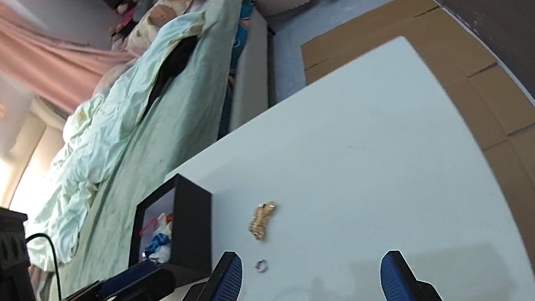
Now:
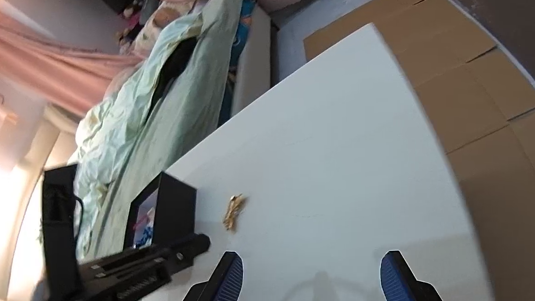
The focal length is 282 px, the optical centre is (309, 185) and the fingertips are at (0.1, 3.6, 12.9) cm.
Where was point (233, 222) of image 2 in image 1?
[264, 231]
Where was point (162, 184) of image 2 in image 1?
[179, 187]
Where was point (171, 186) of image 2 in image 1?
[188, 190]
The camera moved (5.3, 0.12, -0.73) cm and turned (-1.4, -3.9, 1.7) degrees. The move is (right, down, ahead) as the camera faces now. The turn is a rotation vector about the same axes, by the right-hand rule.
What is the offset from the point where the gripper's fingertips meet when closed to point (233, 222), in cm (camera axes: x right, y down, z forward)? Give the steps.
Same point in image 1: (264, 231)
Lens distortion: small
Without the rotation = (264, 231) rotated by (1.4, 3.9, -1.7) degrees = (285, 225)
Shift in x = 285 - 233 = 52 px
Pixels from centre = 285 - 309 = -24 px
Depth = (focal length * move right - pixels from centre * move ahead) / shift = (282 * 5.3 - (-24) * (-0.73)) / 52 = (1494.6 - 17.52) / 52 = 1477.08 / 52 = 28.4 cm
Right of the camera ~ -7.9 cm
Down from the camera ~ 3.8 cm
Offset = (right, down, depth) - fingertips = (-7.9, 3.8, 28.4) - (0.1, 3.6, 12.9) = (-8.0, 0.2, 15.5) cm
Between the fingers? no
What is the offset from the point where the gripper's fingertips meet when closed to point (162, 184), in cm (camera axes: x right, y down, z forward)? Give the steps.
Same point in image 1: (179, 187)
Lens distortion: too large to triangulate
Depth by eye ~ 31.7 cm
Right of the camera ~ -18.3 cm
Down from the camera ~ -0.2 cm
Offset = (right, down, depth) - fingertips = (-18.3, -0.2, 31.7) - (0.1, 3.6, 12.9) = (-18.4, -3.8, 18.8) cm
Between the fingers? no
